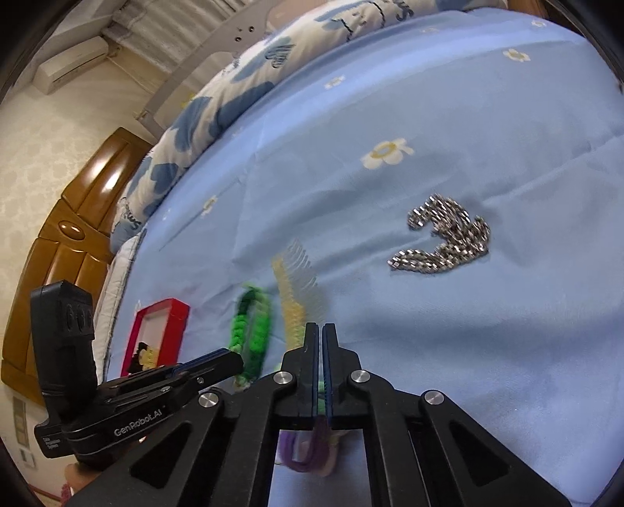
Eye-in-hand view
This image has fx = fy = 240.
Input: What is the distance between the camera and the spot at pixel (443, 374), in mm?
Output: Its depth is about 100 mm.
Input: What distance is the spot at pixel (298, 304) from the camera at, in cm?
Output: I'd estimate 16.7 cm.
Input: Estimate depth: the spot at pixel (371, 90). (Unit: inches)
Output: 10.8 in or so.
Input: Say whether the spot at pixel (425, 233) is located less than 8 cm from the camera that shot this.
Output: no
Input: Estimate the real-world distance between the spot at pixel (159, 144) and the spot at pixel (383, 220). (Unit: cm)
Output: It comes to 103.3 cm.
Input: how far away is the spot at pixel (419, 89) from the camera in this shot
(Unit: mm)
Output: 215 mm, roughly.
